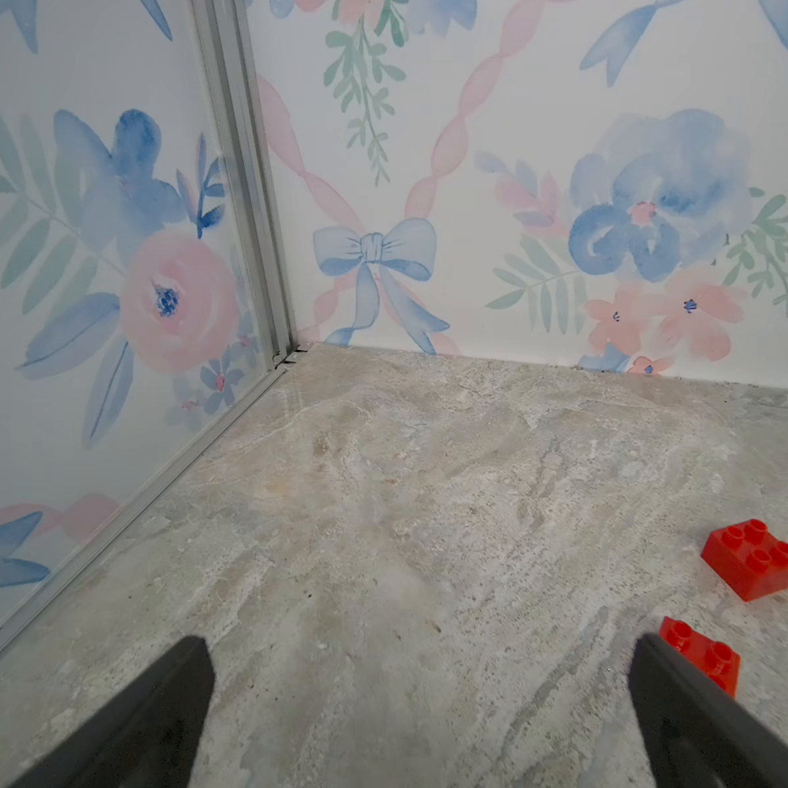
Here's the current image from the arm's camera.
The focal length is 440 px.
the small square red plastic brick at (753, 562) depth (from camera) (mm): 233
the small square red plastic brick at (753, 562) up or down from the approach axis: down
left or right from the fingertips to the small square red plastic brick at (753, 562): right
